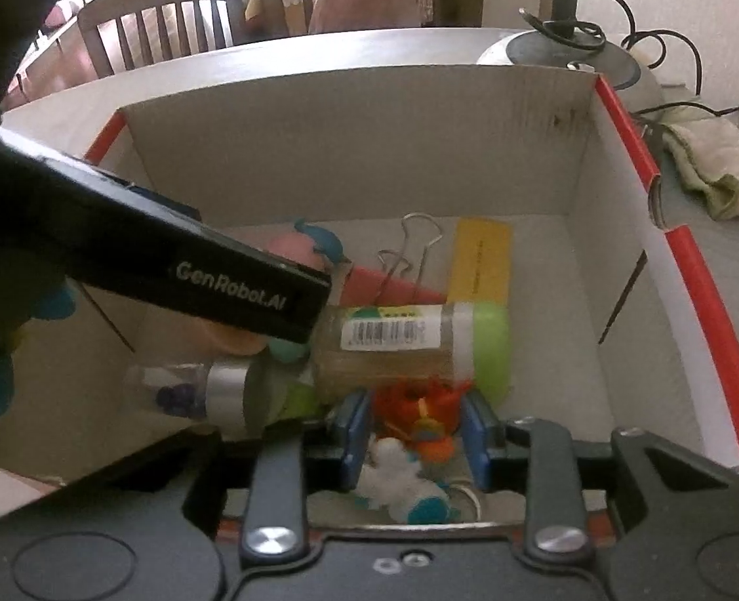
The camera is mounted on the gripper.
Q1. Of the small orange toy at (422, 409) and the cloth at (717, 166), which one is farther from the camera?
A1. I think the cloth.

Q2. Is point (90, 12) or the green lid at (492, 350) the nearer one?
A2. The green lid at (492, 350), by the look of it.

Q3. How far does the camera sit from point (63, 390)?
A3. It's about 0.196 m away.

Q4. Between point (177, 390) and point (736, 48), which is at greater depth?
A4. The farther one is point (736, 48).

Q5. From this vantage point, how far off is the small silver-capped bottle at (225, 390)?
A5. Roughly 0.204 m.

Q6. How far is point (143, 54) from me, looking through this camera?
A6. About 0.899 m from the camera.

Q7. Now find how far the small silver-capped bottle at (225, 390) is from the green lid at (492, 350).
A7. Best guess: 0.113 m.

